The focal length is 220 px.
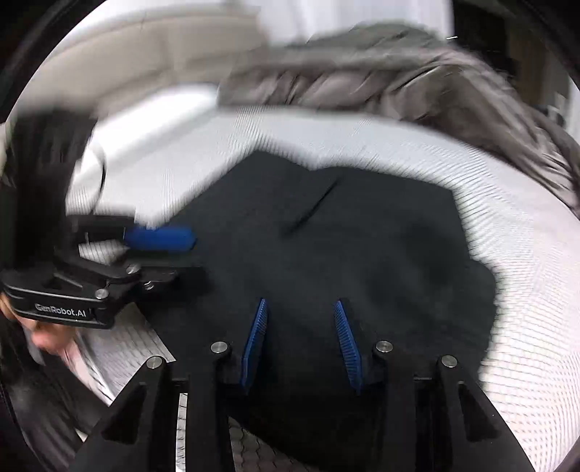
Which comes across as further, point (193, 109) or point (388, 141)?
point (193, 109)

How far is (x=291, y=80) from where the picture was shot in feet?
1.639

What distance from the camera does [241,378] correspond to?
0.068 meters

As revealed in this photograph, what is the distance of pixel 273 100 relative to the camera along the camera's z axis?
0.570m

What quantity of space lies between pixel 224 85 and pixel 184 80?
505mm

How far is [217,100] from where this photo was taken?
0.622 m

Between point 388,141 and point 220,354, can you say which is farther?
point 388,141

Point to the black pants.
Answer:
[344,247]

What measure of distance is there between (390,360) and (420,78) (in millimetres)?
607

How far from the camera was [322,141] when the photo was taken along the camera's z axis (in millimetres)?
378

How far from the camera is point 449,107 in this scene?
0.400m

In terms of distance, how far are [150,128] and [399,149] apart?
2.268ft

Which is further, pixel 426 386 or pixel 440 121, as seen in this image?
pixel 440 121

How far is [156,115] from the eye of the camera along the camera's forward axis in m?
0.514

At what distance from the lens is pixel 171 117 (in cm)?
53.6

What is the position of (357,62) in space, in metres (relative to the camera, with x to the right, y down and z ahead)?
(0.153, -0.452, 0.395)

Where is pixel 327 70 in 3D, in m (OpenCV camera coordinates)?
(0.085, -0.456, 0.441)

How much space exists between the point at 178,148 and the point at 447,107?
0.708 metres
